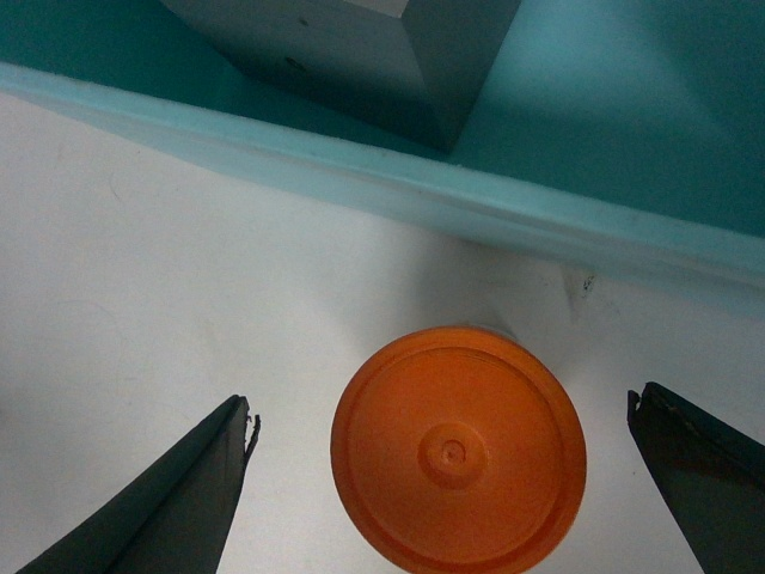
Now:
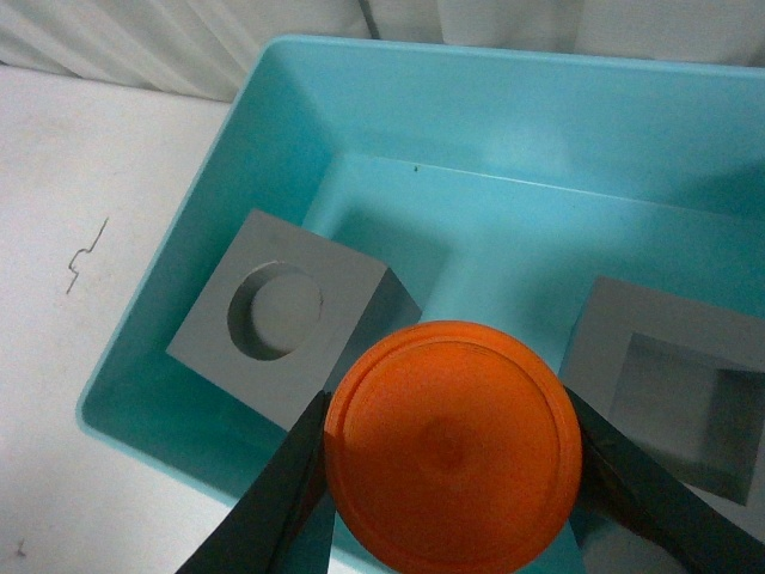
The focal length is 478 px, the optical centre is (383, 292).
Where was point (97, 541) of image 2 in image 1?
[45, 352]
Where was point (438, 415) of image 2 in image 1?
moved
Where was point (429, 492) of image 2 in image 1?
moved
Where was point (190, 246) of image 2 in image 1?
out of view
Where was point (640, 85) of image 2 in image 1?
out of view
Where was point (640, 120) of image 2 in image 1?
out of view
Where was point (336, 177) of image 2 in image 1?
out of view
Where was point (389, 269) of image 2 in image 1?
out of view
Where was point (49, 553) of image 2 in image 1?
out of view
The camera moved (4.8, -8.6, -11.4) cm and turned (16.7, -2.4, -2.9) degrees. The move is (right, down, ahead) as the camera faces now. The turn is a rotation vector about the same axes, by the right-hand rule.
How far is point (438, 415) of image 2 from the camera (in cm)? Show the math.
Same point in image 1: it moved, so can't triangulate
Depth ≈ 8.6 cm
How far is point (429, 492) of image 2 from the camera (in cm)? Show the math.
Same point in image 1: it moved, so can't triangulate
Depth ≈ 8.3 cm
